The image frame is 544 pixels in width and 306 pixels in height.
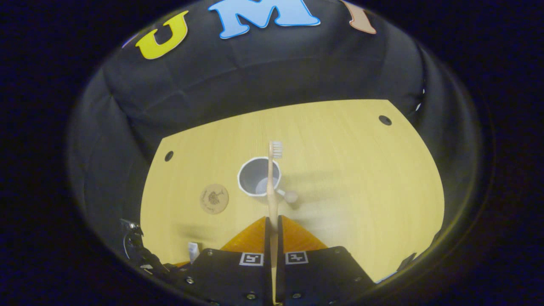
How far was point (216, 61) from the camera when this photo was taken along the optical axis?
367 mm

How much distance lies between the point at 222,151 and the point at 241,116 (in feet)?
0.671

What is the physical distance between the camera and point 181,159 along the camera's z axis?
0.457 meters

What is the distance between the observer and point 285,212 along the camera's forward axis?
28.3 cm

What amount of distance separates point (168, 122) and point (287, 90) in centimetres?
68.0

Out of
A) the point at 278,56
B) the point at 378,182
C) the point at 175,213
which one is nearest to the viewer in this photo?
the point at 378,182

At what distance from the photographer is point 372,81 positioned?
0.419m

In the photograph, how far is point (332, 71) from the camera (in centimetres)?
41.2

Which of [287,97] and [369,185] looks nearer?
[369,185]

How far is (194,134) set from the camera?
54.0cm

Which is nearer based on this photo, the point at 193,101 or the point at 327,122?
the point at 327,122

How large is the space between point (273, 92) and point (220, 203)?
51.2 centimetres

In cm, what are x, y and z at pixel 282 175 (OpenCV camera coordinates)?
(2.6, 5.6, 34.2)

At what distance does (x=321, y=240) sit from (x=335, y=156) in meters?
0.242

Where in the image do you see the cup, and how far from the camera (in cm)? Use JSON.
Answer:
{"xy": [255, 176], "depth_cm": 29.5}

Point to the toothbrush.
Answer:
[270, 192]

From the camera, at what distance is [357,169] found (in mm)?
299

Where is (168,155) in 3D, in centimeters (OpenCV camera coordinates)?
(-48.2, -0.3, 49.4)

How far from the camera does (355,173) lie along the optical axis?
294 mm
